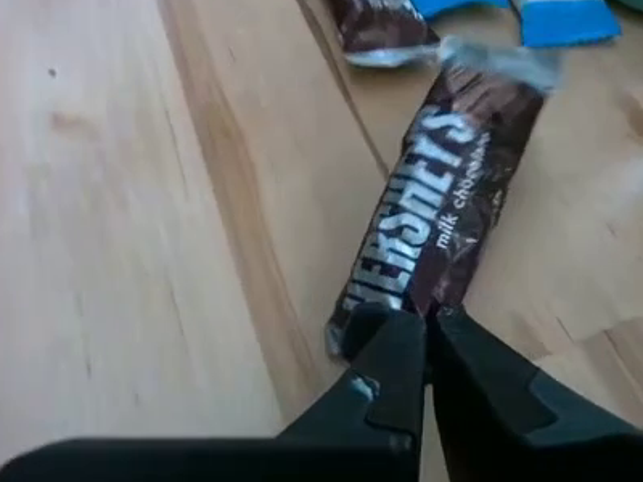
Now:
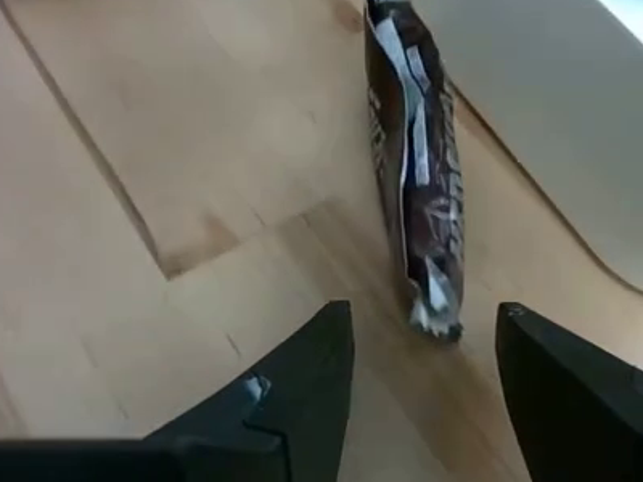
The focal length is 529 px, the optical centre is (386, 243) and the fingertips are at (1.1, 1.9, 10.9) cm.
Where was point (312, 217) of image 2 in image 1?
[616, 337]
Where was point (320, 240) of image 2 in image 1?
[624, 362]
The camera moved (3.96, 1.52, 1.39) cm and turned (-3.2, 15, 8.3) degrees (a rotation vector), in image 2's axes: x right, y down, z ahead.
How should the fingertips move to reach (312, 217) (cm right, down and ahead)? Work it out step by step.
In image 1: (616, 337)
Lens distortion: small
Corrected for the turn = (616, 337) rotated by (3.2, -15, -8.3) degrees = (472, 279)
Disparity in x = 472 - 312 = 160 px
Pixels from centre = 472 - 386 = 86 px
Depth = (focal length · move right - pixels from centre · move ahead) / disparity = (529 · 3.96 - 86 · 1.39) / 160 = (2094.84 - 119.54) / 160 = 1975.3 / 160 = 12.3 cm
Right of the camera = (x - centre x) · depth / focal length = (312 - 386) · 12.3 / 529 = -1.7 cm
Down from the camera = (y - centre y) · depth / focal length = (217 - 243) · 12.3 / 529 = -0.6 cm
From the fingertips = (right, down, depth) - fingertips = (-1.7, -0.6, 12.3) - (1.1, 1.9, 10.9) = (-2.8, -2.5, 1.4) cm
Between the fingers? no
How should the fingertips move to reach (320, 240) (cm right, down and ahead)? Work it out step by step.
In image 1: (624, 362)
Lens distortion: small
Corrected for the turn = (624, 362) rotated by (3.2, -15, -8.3) degrees = (482, 300)
Disparity in x = 482 - 320 = 162 px
Pixels from centre = 482 - 386 = 96 px
Depth = (focal length · move right - pixels from centre · move ahead) / disparity = (529 · 3.96 - 96 · 1.39) / 162 = (2094.84 - 133.44) / 162 = 1961.4 / 162 = 12.1 cm
Right of the camera = (x - centre x) · depth / focal length = (320 - 386) · 12.1 / 529 = -1.5 cm
Down from the camera = (y - centre y) · depth / focal length = (240 - 243) · 12.1 / 529 = -0.1 cm
From the fingertips = (right, down, depth) - fingertips = (-1.5, -0.1, 12.1) - (1.1, 1.9, 10.9) = (-2.6, -2.0, 1.2) cm
Between the fingers? no
